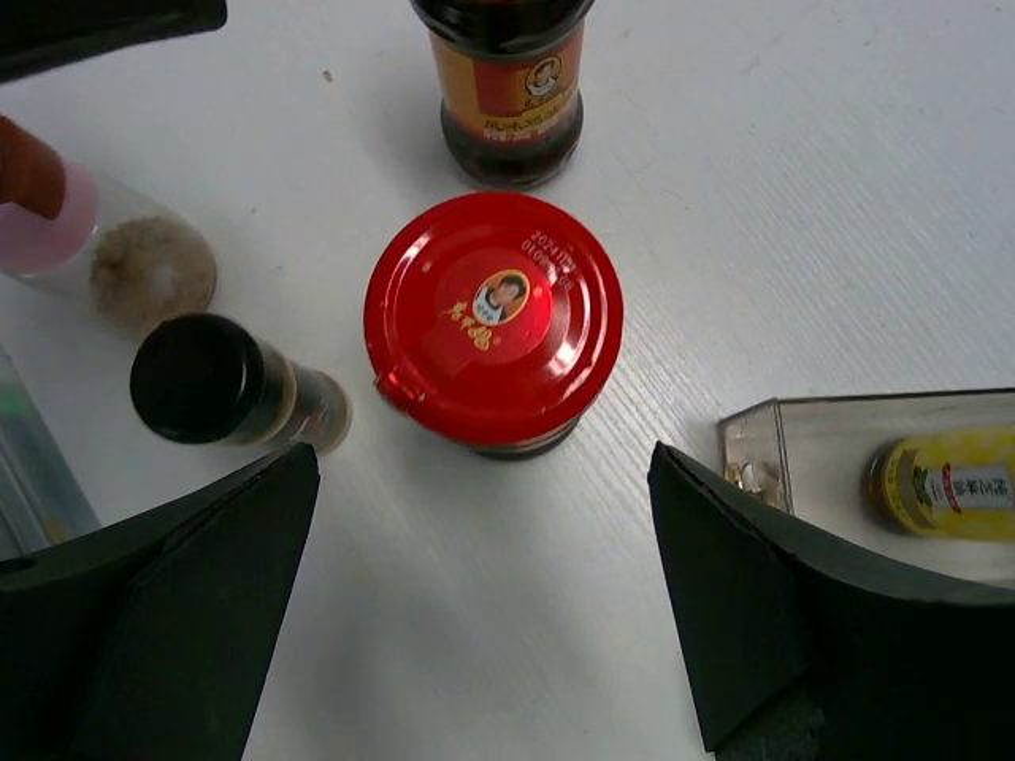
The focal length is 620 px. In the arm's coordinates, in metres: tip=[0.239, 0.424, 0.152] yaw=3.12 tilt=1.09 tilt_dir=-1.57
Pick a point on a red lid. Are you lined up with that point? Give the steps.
Red lid: at (495, 308)
Where the gripper would land, going straight down: (483, 461)
Gap right in the image ≈ 0.003 m
Gap up in the image ≈ 0.037 m
Image right, in the arm's axes = (cos(yaw), sin(yaw)) = (cos(3.12), sin(3.12)) = (-1.000, 0.022)
Image up, in the arm's axes = (-sin(yaw), cos(yaw)) = (-0.022, -1.000)
Move = gap right · image right + gap up · image up = 0.003 · (-1.000, 0.022) + 0.037 · (-0.022, -1.000) = (-0.004, -0.037) m
New position = tip + move = (0.239, 0.424) + (-0.004, -0.037) = (0.235, 0.387) m
Length of the move = √((-0.004)² + (-0.037)²) = 0.037 m
Lined up (within 0.02 m)? 0.037 ≥ 0.02, so no
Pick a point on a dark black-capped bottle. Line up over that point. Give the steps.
Dark black-capped bottle: at (505, 54)
Where the gripper would land, going straight down: (483, 461)
Gap right in the image ≈ 0.003 m
Gap up in the image ≈ 0.133 m
Image right, in the arm's axes = (cos(yaw), sin(yaw)) = (cos(3.12), sin(3.12)) = (-1.000, 0.022)
Image up, in the arm's axes = (-sin(yaw), cos(yaw)) = (-0.022, -1.000)
Move = gap right · image right + gap up · image up = 0.003 · (-1.000, 0.022) + 0.133 · (-0.022, -1.000) = (-0.006, -0.133) m
New position = tip + move = (0.239, 0.424) + (-0.006, -0.133) = (0.233, 0.291) m
Length of the move = √((-0.006)² + (-0.133)²) = 0.133 m
Lined up to begin with (within 0.02 m)? 0.133 ≥ 0.02, so no
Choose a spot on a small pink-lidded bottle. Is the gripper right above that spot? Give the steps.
Small pink-lidded bottle: at (89, 241)
Where the gripper would land, going straight down: (483, 461)
Gap right in the image ≈ -0.152 m
Gap up in the image ≈ 0.084 m
Image right, in the arm's axes = (cos(yaw), sin(yaw)) = (cos(3.12), sin(3.12)) = (-1.000, 0.022)
Image up, in the arm's axes = (-sin(yaw), cos(yaw)) = (-0.022, -1.000)
Move = gap right · image right + gap up · image up = -0.152 · (-1.000, 0.022) + 0.084 · (-0.022, -1.000) = (0.150, -0.087) m
New position = tip + move = (0.239, 0.424) + (0.150, -0.087) = (0.389, 0.337) m
Length of the move = √(0.150² + (-0.087)²) = 0.173 m
Lined up (within 0.02 m)? 0.173 ≥ 0.02, so no
